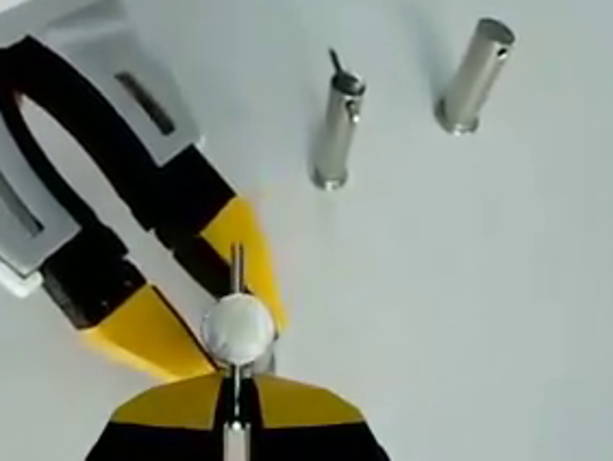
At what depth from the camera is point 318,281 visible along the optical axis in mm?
199

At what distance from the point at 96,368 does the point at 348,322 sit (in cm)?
10.6

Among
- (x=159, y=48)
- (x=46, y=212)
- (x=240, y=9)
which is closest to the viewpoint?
(x=46, y=212)

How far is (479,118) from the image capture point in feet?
0.79

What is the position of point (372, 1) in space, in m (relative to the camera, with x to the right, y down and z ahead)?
(0.052, -0.157, 0.294)

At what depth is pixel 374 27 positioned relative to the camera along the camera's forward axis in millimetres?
280

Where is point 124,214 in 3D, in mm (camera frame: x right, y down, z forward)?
(-84, -7, 203)

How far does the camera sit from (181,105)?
0.14 metres

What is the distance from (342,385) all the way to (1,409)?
143 millimetres

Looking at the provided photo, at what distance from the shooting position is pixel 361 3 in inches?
11.49

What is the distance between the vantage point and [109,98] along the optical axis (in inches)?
5.05

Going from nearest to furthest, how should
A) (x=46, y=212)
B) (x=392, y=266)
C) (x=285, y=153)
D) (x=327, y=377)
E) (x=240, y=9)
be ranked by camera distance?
(x=46, y=212), (x=327, y=377), (x=392, y=266), (x=285, y=153), (x=240, y=9)

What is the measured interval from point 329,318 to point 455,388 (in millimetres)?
64

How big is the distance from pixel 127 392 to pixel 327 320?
0.09 metres

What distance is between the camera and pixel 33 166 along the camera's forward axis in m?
0.11

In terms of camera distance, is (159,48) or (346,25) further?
(346,25)

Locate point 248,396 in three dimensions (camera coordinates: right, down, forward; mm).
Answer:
(-12, 40, 106)

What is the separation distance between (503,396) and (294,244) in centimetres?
11.8

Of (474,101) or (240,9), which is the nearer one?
(474,101)

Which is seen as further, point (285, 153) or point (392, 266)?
point (285, 153)

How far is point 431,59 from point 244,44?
0.12m

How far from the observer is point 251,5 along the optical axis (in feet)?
0.92

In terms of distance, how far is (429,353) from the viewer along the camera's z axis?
0.19 metres
